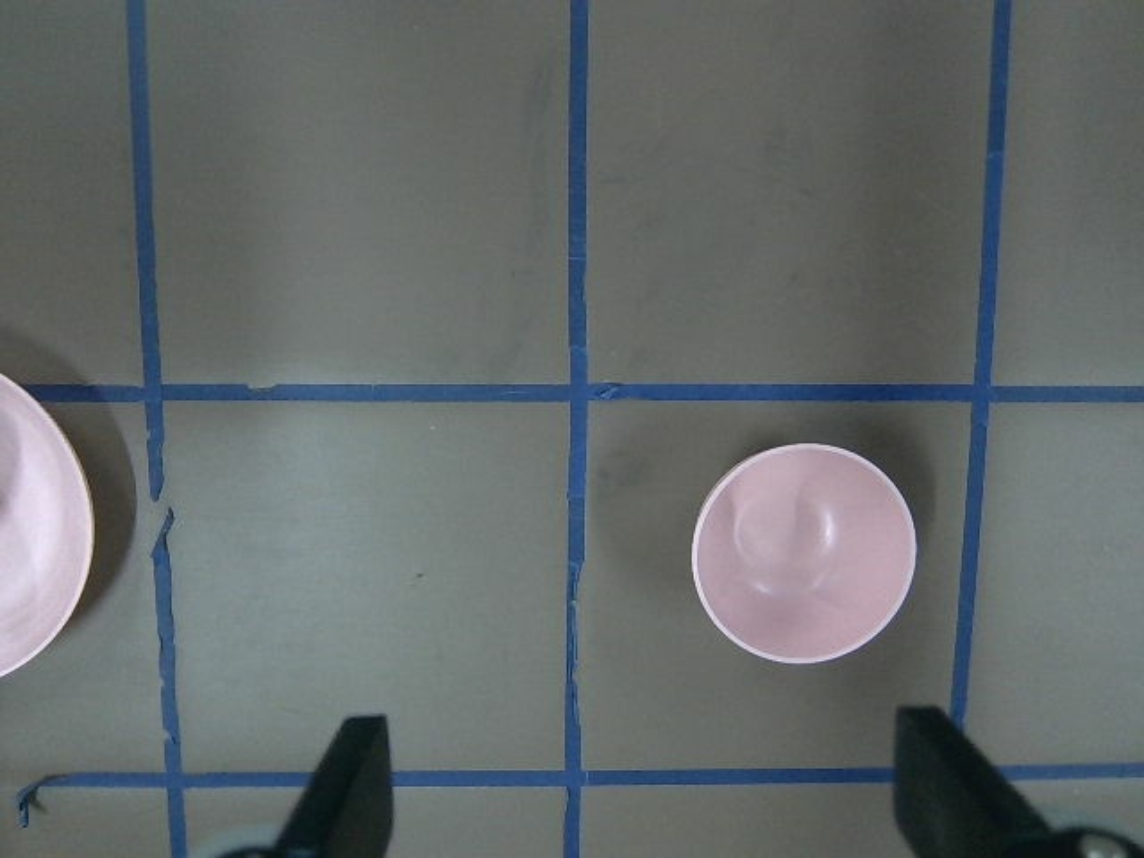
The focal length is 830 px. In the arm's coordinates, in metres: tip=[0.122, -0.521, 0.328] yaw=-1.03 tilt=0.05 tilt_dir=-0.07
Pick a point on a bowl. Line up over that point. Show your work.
Bowl: pixel (805, 546)
Spot straight below the gripper: (584, 494)
Gap right in the image: about 0.130 m
Gap up in the image: about -0.034 m
Image right, in the arm's axes = (cos(yaw), sin(yaw)) = (cos(-1.03), sin(-1.03)) = (0.515, -0.857)
Image up, in the arm's axes = (-sin(yaw), cos(yaw)) = (0.857, 0.515)
Move = gap right * image right + gap up * image up = 0.130 * (0.515, -0.857) + (-0.034) * (0.857, 0.515) = (0.038, -0.129) m
Goal = tip + move = (0.122, -0.521) + (0.038, -0.129) = (0.160, -0.650) m
Length of the move = sqrt(0.038^2 + (-0.129)^2) = 0.134 m
Lined up before the move (within 0.02 m)? 0.134 >= 0.02, so no
